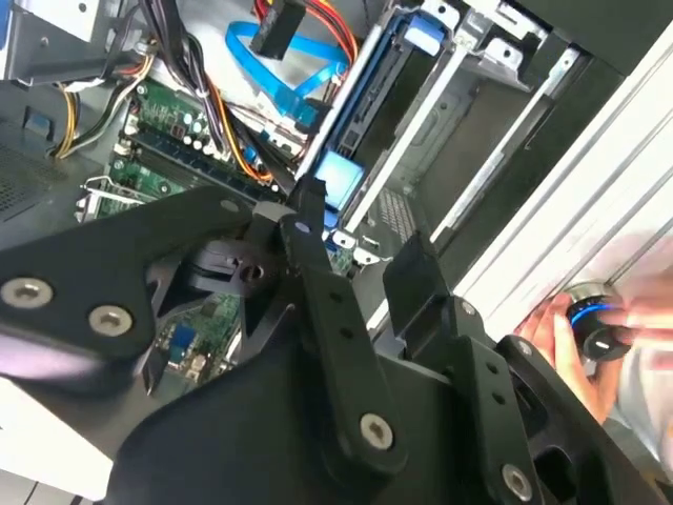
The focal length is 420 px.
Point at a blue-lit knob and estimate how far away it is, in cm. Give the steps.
Position in the image: (596, 341)
Opposite edges: (587, 283), (605, 361)
Apparent size = √((605 − 587)² + (361 − 283)²) = 80 px
True size ≈ 7.6 cm
Distance from the camera = focal length × true size ÷ apparent size = 420 × 7.6 ÷ 80 = 39.9 cm
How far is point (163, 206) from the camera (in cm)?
9.3
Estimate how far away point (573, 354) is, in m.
0.39
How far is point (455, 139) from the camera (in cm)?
33.3
